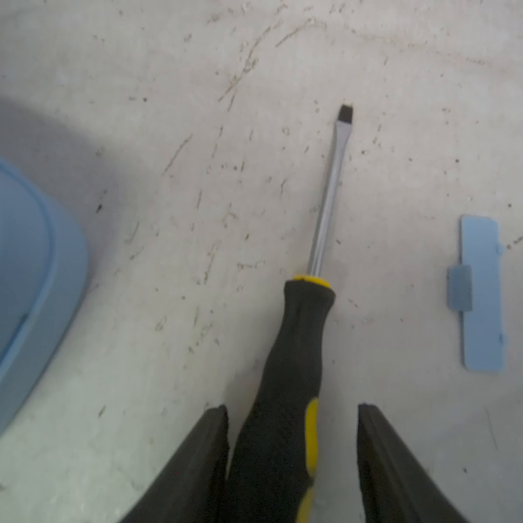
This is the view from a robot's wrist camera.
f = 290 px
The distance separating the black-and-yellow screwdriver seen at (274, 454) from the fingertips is 0.014 m.
